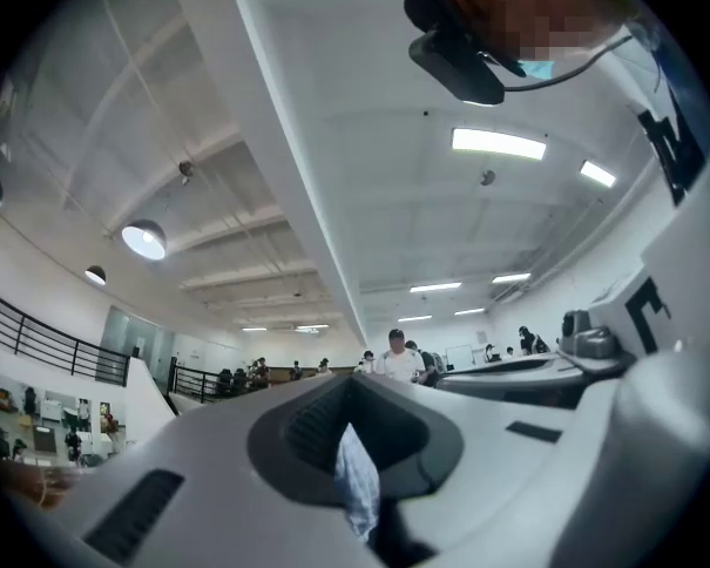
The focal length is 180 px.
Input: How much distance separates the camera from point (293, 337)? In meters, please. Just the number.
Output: 6.33
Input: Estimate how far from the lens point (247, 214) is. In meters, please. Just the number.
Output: 2.83
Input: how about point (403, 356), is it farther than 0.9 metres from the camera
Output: yes
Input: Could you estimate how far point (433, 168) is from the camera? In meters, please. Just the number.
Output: 2.31
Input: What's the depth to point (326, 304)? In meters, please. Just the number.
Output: 5.92
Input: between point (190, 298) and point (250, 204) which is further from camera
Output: point (190, 298)
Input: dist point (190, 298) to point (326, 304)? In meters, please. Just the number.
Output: 4.90
